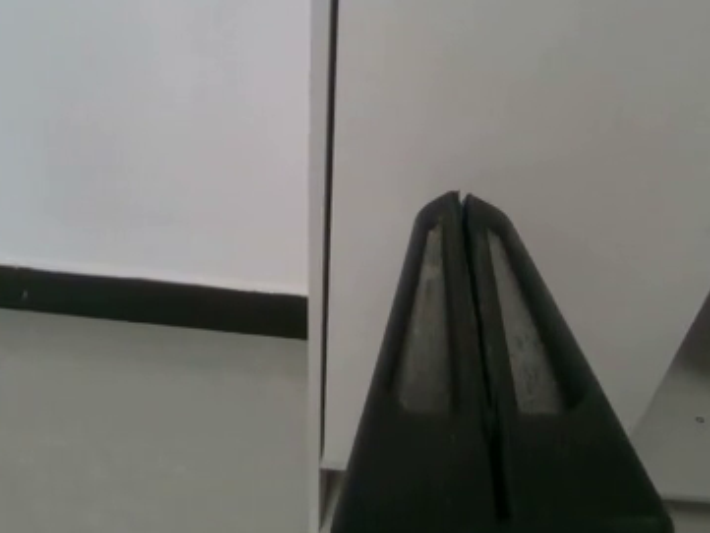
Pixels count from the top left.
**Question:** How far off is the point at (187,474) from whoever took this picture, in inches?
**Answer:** Roughly 27.1 in.

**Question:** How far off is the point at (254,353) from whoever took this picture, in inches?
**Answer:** Roughly 31.5 in.

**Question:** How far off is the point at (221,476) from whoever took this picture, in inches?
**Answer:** Roughly 27.2 in.

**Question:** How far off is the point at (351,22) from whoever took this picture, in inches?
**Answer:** Roughly 11.3 in.

